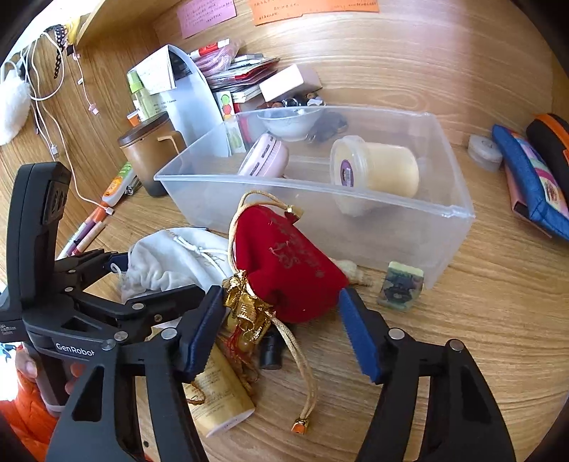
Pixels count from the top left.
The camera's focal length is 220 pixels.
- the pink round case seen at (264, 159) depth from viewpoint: 18.0cm
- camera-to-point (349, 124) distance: 22.0cm
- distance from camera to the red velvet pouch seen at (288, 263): 10.6cm
